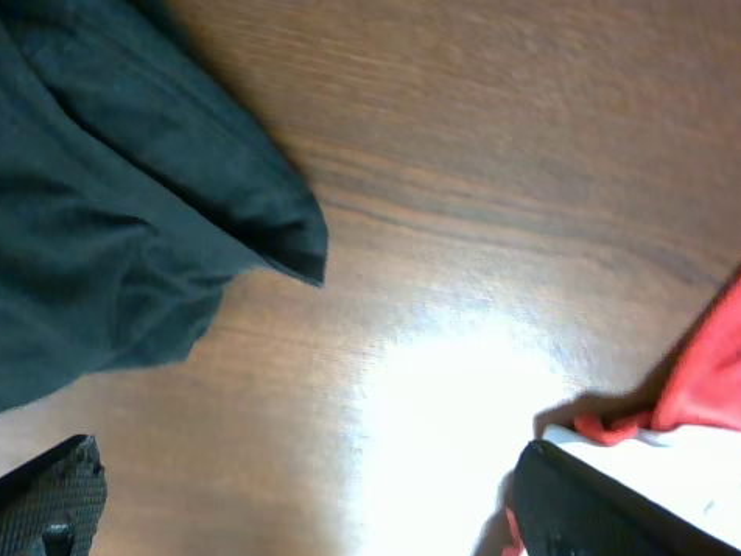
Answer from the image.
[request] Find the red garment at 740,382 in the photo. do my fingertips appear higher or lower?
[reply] Lower
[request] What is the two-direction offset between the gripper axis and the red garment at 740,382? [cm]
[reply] 22.3 centimetres to the right and 8.6 centimetres down
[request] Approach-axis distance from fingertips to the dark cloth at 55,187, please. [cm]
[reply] About 16.4 centimetres
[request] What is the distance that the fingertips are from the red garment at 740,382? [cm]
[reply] About 27.9 centimetres
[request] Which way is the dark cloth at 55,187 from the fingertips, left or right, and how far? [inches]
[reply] 4.8 inches to the left
